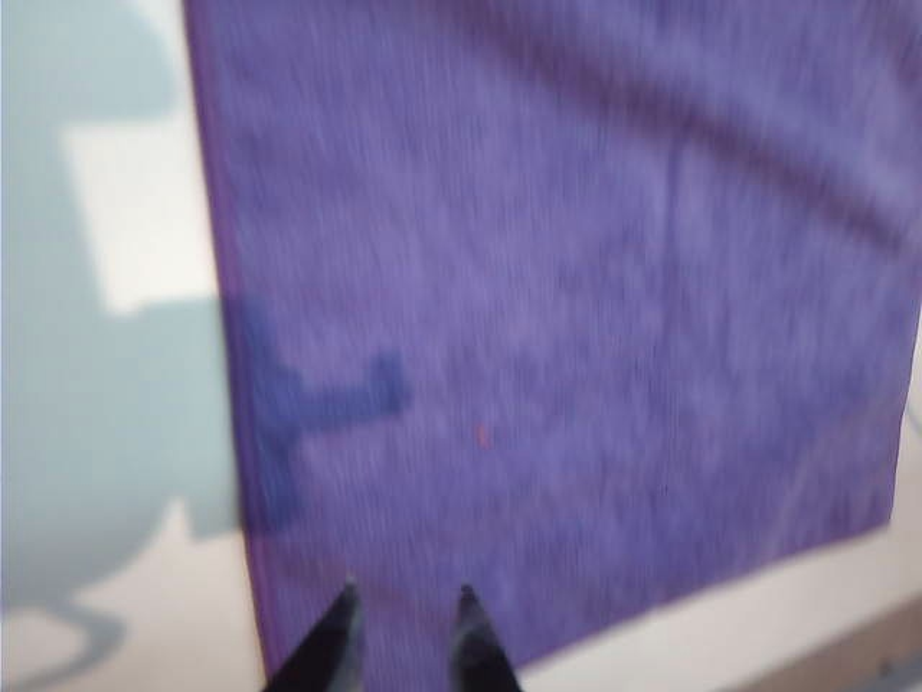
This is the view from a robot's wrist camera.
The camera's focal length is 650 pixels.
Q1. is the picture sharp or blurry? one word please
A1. blurry

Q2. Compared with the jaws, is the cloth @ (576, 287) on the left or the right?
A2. right

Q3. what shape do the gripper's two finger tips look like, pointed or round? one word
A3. pointed

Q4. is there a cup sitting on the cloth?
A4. no, there's no cup

